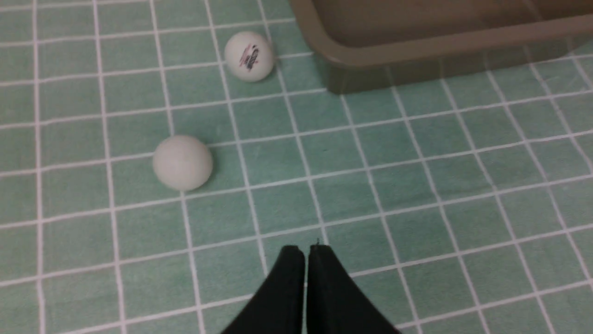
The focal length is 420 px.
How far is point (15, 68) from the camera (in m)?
0.343
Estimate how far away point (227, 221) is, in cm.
30.7
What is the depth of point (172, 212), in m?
0.304
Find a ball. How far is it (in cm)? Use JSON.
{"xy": [182, 158], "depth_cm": 28.9}
